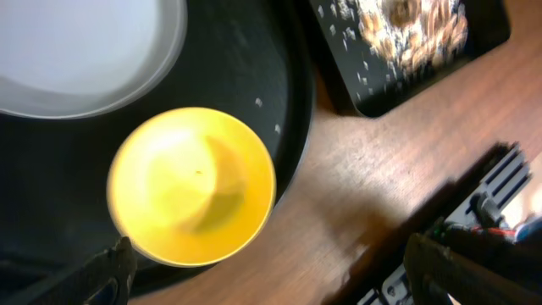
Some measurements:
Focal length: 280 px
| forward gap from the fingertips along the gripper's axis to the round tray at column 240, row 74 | 20.5 cm. |
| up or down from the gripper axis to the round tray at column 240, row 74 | Up. |
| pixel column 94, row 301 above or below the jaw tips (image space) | Below. |
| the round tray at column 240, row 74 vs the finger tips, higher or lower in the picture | Higher. |
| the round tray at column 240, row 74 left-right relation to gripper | Left. |
